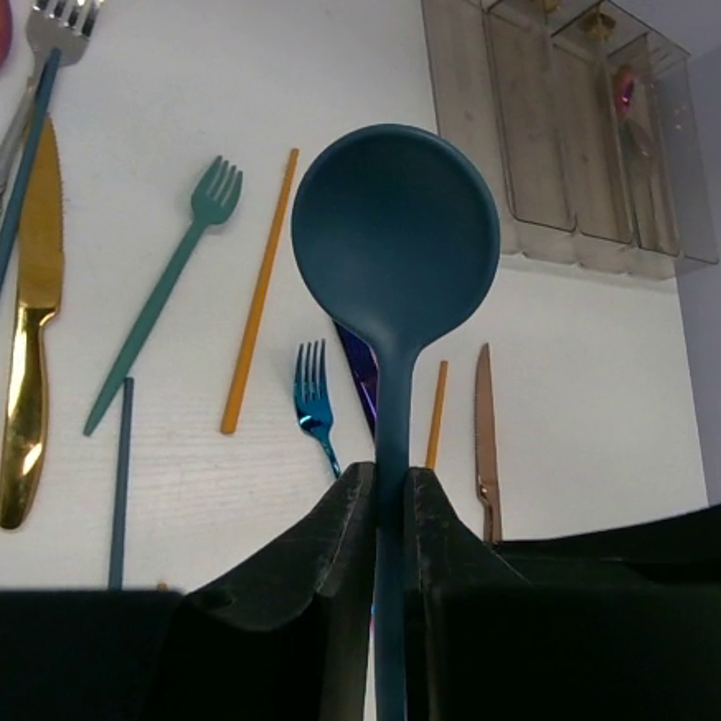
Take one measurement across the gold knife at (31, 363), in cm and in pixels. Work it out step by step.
Physical size ~ 19.4 cm
Endpoints: (19, 524), (51, 125)
Size in pixels = sqrt((51 - 19)**2 + (524 - 125)**2) = 400 px
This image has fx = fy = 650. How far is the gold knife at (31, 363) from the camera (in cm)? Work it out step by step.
Distance = focal length * physical size / size in pixels = 650 * 19.4 / 400 = 31.5 cm
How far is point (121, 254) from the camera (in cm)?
33.0
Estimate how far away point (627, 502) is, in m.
0.588
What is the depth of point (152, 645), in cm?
3.9
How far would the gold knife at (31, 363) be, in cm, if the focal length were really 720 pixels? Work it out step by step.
Distance = focal length * physical size / size in pixels = 720 * 19.4 / 400 = 34.9 cm
